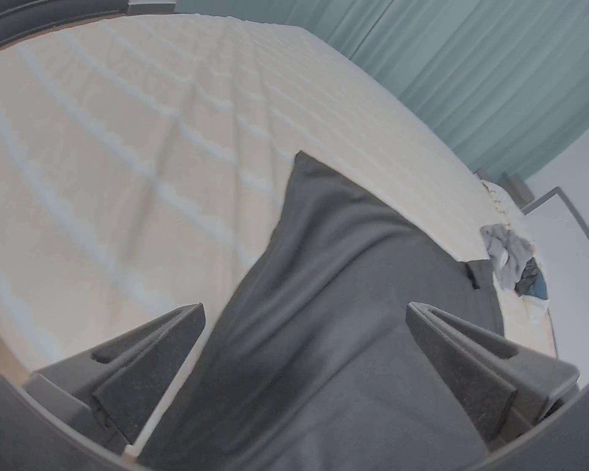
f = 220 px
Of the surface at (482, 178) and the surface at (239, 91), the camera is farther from the surface at (482, 178).
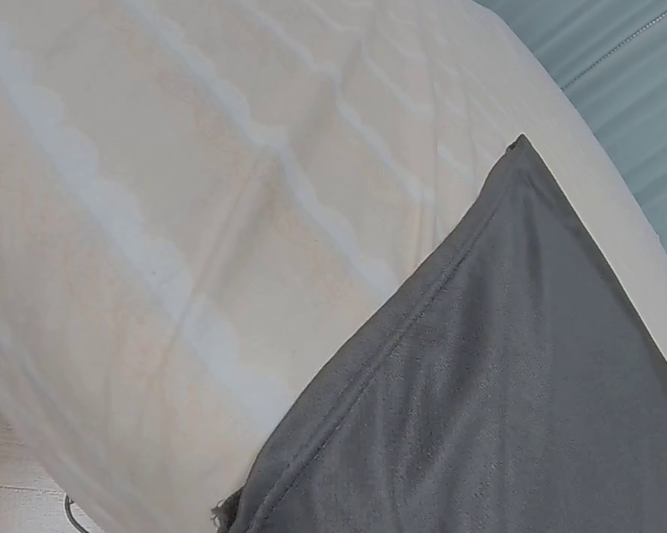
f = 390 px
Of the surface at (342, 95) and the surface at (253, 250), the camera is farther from the surface at (342, 95).
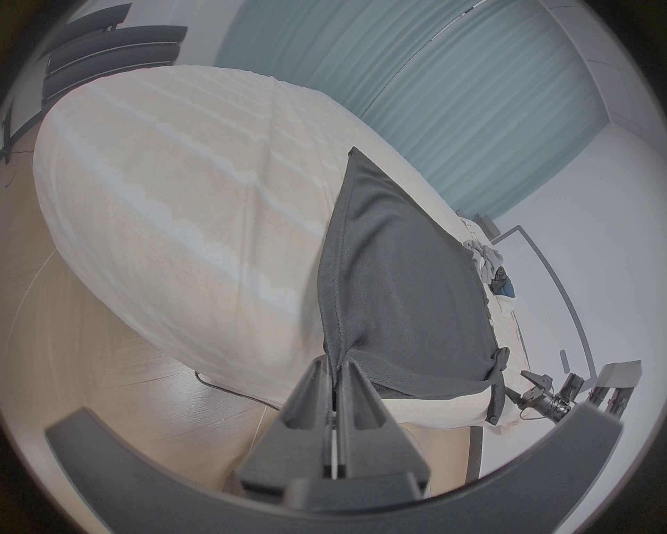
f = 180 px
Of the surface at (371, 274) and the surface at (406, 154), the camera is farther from the surface at (406, 154).
